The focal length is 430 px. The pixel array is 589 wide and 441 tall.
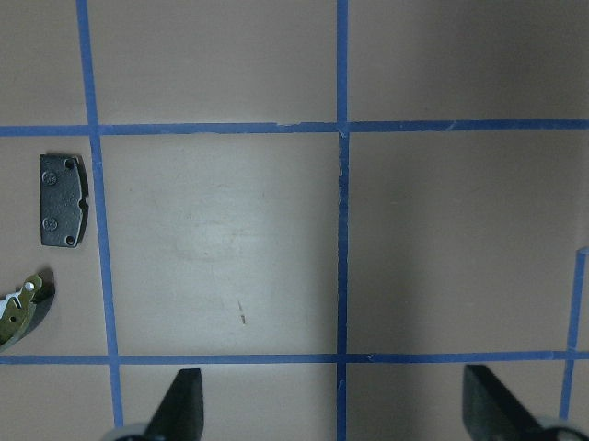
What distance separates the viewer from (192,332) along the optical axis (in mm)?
448

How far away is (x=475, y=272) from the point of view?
436mm

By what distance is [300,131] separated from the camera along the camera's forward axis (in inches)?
16.18

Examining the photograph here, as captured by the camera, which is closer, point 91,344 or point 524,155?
point 524,155

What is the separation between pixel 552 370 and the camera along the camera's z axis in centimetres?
45.5

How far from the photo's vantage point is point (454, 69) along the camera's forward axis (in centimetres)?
40.0

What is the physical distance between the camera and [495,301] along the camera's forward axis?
44.1 cm

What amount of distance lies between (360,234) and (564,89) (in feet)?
0.779

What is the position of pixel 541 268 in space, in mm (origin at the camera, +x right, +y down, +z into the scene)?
(249, 50, 435)

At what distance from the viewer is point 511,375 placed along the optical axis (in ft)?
1.496

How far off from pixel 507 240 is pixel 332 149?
200mm

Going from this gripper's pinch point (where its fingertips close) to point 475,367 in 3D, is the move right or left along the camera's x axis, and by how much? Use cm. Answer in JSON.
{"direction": "right", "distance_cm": 4.7}

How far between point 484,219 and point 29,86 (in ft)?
1.509

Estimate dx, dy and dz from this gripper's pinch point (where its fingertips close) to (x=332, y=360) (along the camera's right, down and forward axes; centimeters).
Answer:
(2.5, 9.2, 29.3)

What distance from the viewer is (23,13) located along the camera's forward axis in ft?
1.286

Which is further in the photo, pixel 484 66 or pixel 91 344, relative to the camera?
pixel 91 344

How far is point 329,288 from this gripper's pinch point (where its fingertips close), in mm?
280

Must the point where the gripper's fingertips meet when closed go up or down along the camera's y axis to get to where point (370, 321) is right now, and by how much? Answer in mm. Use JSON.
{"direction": "down", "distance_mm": 48}

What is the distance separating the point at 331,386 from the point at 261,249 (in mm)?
169

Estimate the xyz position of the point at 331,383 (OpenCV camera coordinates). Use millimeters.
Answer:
(36, 177, 458)

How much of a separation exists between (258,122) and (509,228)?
0.890ft

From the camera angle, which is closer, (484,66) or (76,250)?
(484,66)

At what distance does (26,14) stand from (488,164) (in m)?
0.460

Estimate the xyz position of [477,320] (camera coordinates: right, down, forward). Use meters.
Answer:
(0.187, 0.105, 0.445)

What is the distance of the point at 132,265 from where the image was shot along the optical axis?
435mm
